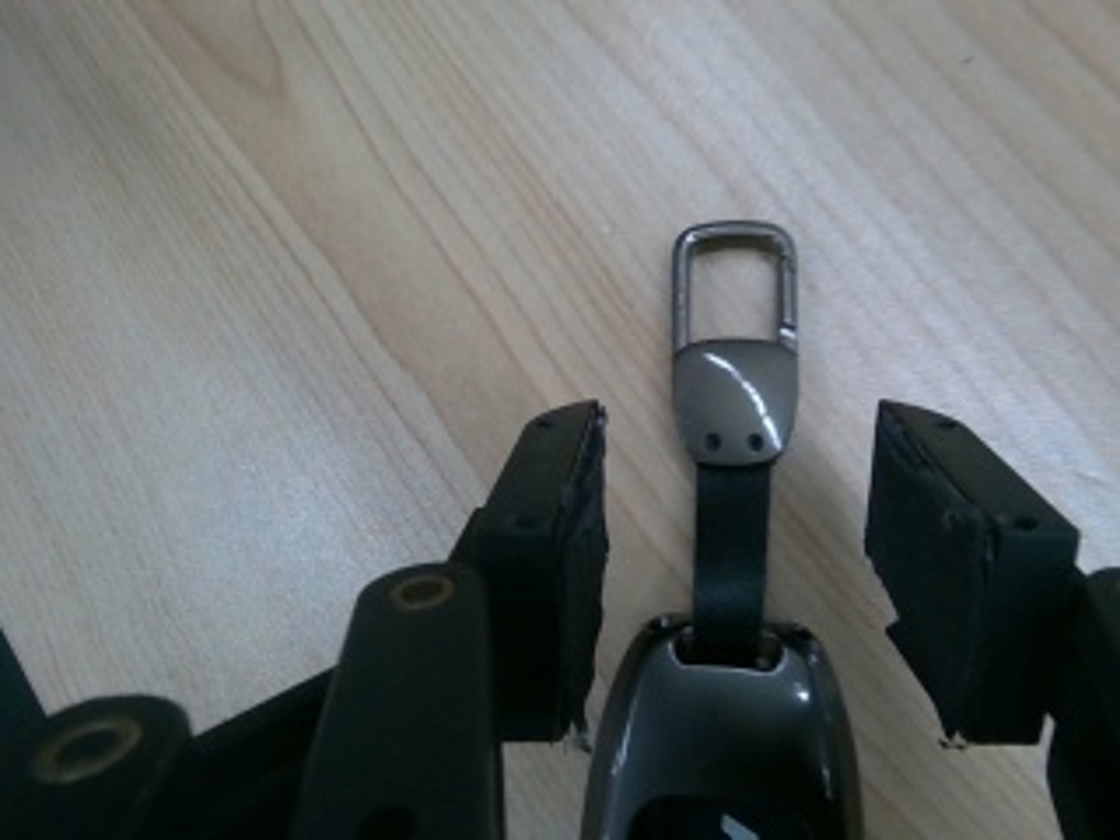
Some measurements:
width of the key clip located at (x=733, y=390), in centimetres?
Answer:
It measures about 2.1 centimetres.
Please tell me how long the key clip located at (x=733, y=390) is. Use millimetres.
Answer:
I'd say 42 millimetres.
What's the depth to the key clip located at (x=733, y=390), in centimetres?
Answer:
Somewhere near 12.2 centimetres.
